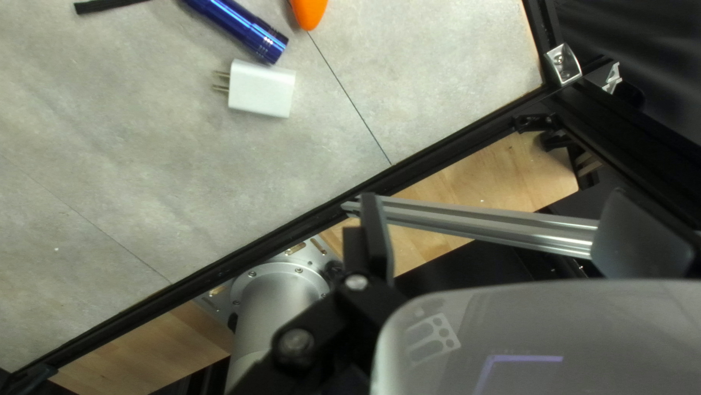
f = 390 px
The segment joining point <275, 146> and the white plug adapter at <261, 88> has a length of 7.1 centimetres.
The segment joining the blue metallic cylinder at <241, 30> and point <682, 365> has a length of 31.8 centimetres.
The segment joining point <200, 196> and point <584, 142> has a length of 35.7 centimetres.
The segment joining point <655, 128> and point <472, 114> has a length of 14.5 centimetres.
